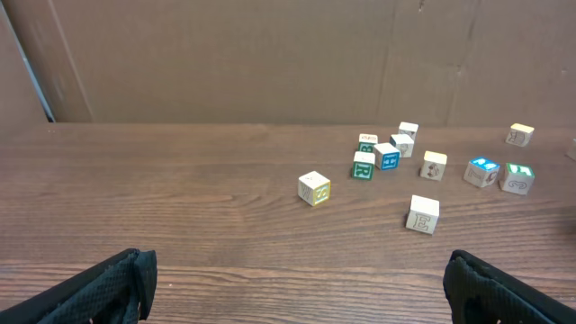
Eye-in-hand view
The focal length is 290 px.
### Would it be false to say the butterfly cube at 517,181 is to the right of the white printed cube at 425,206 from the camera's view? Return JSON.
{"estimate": "no"}

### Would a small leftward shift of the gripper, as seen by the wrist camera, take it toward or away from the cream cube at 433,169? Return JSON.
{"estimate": "away from"}

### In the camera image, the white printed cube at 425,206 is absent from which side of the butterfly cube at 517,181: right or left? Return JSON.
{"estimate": "right"}

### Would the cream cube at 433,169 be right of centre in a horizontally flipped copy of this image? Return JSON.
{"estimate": "no"}

